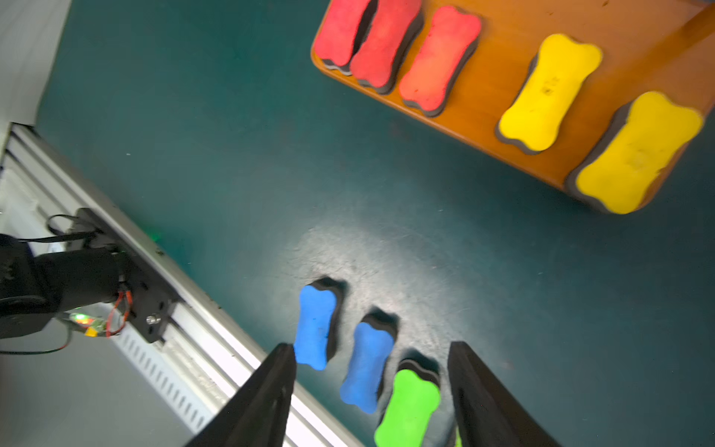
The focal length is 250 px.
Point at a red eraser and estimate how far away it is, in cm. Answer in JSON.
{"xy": [448, 48], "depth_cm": 19.0}
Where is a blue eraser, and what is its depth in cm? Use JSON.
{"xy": [375, 334], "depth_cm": 21.5}
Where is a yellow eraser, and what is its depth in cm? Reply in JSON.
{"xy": [564, 61], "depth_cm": 17.2}
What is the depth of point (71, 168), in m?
0.37
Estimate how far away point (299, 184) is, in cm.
26.1
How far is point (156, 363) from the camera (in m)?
0.31
